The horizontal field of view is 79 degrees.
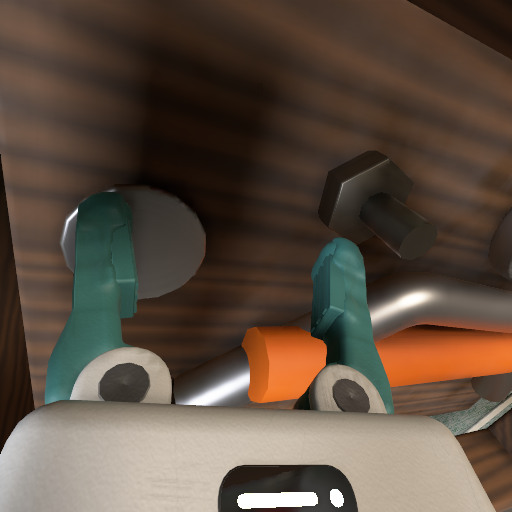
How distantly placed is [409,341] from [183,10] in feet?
0.730

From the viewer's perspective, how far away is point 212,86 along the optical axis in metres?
0.117

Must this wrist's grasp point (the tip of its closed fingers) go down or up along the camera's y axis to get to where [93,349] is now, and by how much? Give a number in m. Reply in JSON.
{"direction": "down", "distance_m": 0.027}

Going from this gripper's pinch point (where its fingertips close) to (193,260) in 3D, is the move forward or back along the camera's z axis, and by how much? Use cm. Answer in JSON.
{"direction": "forward", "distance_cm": 3.3}

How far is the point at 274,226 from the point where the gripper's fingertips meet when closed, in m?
0.046

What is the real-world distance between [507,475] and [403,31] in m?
0.502

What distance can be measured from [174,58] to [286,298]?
142mm

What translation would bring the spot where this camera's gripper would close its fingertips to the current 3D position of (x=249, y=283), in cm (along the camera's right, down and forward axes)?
(0.6, 2.3, 6.0)

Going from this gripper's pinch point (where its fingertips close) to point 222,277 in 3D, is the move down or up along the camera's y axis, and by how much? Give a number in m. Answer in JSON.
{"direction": "down", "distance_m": 0.019}

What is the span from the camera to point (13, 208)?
122mm

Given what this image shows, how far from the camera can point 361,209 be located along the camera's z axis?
5.78 inches

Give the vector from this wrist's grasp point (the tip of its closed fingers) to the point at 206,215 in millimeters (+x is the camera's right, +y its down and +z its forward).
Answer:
(-14, -12, 26)

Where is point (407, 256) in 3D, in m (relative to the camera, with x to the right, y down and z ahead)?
(0.064, 0.000, 0.130)

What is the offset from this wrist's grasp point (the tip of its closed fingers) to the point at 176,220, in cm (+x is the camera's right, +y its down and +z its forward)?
(-2.6, -0.9, 1.7)

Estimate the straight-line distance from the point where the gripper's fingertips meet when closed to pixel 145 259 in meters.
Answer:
0.050

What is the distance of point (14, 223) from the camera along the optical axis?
12.6cm

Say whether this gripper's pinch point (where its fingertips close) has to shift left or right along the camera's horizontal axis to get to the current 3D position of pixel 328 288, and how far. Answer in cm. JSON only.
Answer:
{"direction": "right", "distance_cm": 3.4}

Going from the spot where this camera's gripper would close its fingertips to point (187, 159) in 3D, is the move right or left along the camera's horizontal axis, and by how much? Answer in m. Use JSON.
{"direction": "left", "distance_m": 0.019}

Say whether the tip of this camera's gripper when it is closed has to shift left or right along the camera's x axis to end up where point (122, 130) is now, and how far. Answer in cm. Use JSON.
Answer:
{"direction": "left", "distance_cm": 4.1}

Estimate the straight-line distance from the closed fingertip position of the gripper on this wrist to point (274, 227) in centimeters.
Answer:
4.6
